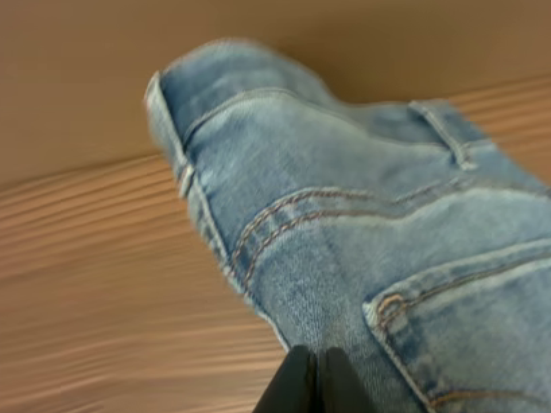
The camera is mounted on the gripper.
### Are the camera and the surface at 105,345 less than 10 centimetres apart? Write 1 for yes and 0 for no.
0

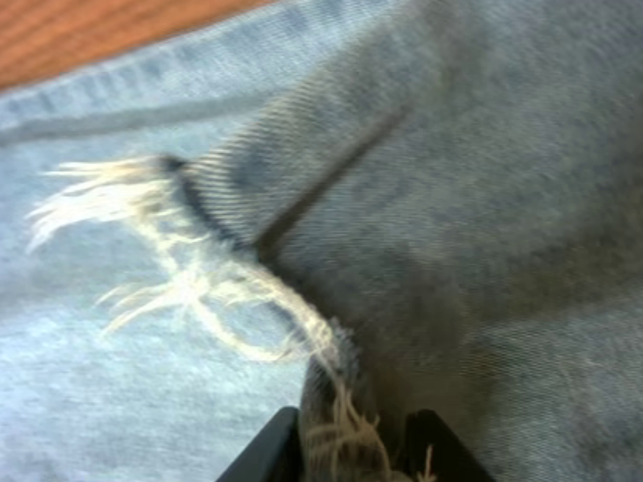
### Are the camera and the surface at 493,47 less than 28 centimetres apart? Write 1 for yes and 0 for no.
1

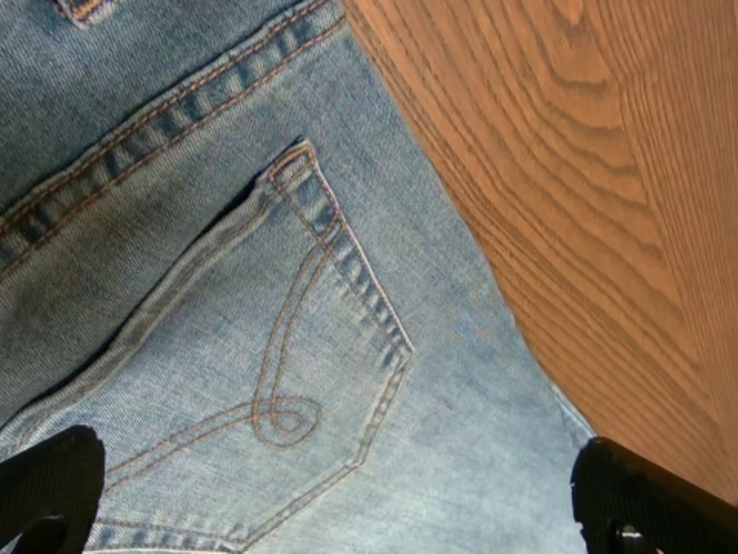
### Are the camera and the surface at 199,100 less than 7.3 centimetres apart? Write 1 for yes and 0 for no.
0

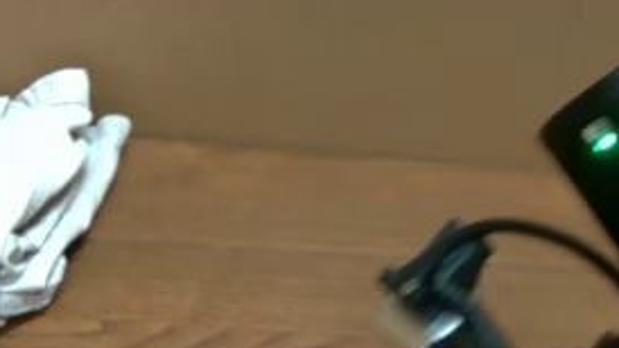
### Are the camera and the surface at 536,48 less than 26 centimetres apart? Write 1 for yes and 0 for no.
0

